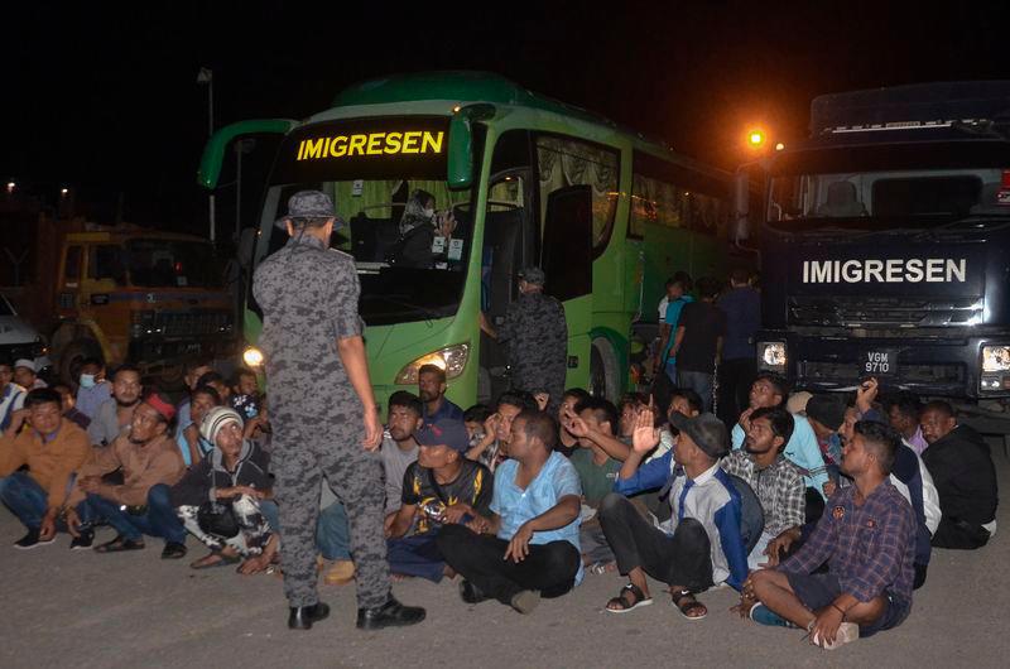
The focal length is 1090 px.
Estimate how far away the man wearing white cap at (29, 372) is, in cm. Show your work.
Endpoints: (15, 381), (45, 381)
Physical size ≈ 27.3 cm
Size in pixels = 45 - 15 = 30 px
Depth = focal length × physical size / size in pixels = 1090 × 27.3 / 30 = 991.9 cm
